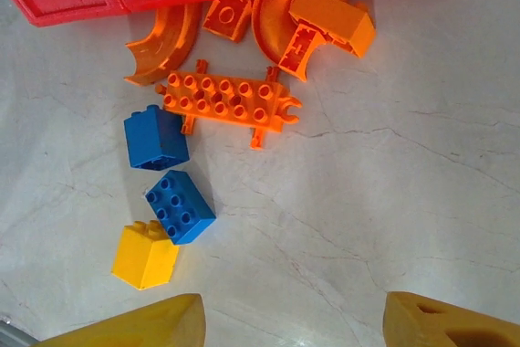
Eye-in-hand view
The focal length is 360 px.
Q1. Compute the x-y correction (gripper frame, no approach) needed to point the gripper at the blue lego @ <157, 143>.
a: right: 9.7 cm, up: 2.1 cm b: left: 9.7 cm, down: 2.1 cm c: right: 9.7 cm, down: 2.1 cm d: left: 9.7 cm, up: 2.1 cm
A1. b

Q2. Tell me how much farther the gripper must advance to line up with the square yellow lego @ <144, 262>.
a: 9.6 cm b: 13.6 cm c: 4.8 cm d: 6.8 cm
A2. b

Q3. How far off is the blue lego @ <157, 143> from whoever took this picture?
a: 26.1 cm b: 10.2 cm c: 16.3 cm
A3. a

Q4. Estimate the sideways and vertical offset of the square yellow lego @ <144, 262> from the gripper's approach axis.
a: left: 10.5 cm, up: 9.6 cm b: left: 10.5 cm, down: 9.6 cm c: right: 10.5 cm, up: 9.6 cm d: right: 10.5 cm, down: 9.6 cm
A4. b

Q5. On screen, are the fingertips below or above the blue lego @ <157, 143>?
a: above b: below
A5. b

